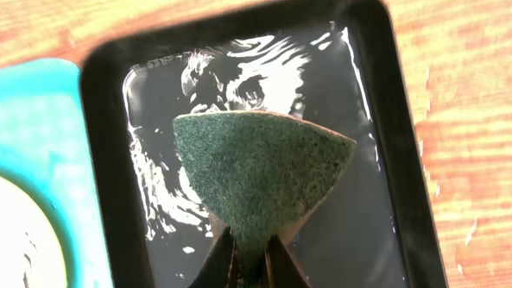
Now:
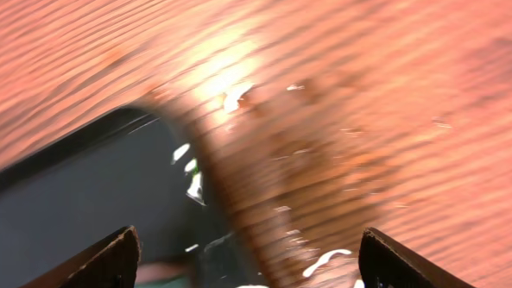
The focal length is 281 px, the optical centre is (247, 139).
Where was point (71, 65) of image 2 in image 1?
out of view
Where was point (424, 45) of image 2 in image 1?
out of view
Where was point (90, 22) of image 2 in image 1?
out of view
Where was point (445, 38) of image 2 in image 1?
out of view
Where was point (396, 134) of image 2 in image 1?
out of view
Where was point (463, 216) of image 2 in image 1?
out of view
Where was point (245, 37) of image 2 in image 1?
out of view
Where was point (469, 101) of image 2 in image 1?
out of view
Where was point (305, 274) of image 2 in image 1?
hidden
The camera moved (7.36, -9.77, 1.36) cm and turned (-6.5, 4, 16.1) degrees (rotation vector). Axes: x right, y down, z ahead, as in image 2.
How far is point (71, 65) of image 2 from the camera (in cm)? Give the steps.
Match in image 1: out of view, so can't triangulate
Depth ≈ 17.2 cm
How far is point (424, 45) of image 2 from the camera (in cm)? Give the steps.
Match in image 1: out of view, so can't triangulate
Depth ≈ 16.7 cm
